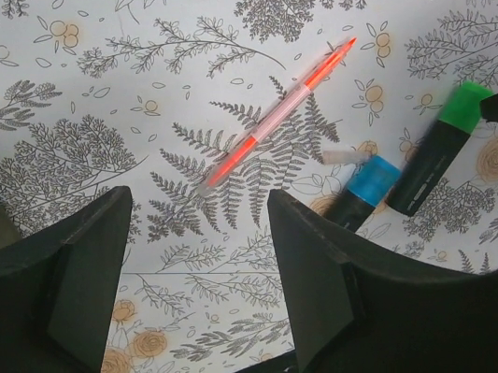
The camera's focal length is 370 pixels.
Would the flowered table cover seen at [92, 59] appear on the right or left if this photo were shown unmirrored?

left

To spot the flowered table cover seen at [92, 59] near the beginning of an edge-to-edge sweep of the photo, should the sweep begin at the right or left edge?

left

